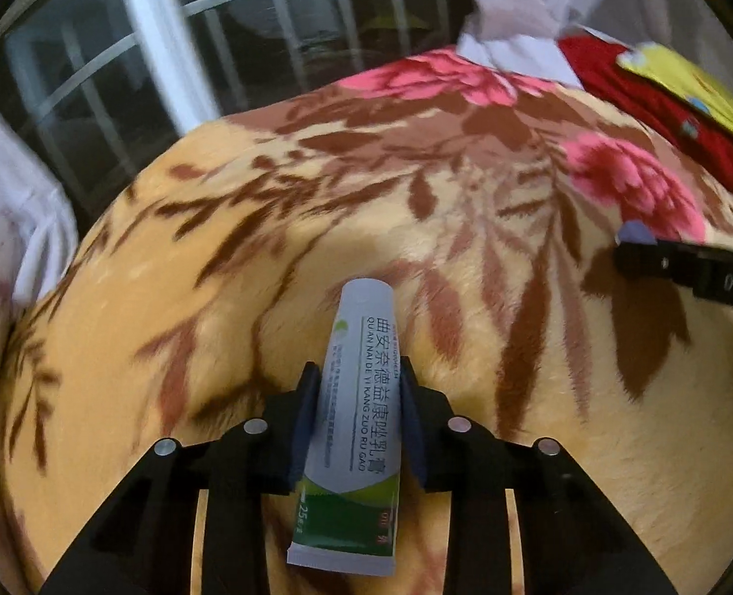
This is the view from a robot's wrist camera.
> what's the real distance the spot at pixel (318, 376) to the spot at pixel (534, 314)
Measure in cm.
10.2 centimetres
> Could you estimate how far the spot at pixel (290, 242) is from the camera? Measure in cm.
17.9 centimetres
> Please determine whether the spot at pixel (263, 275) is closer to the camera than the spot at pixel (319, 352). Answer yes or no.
No
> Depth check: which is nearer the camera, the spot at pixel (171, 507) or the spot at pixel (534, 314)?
The spot at pixel (171, 507)
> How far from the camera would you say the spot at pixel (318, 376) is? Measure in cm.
10.9 centimetres
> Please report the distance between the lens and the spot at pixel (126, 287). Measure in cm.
18.2 centimetres
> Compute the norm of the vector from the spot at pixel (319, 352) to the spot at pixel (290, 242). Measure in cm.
8.0 centimetres
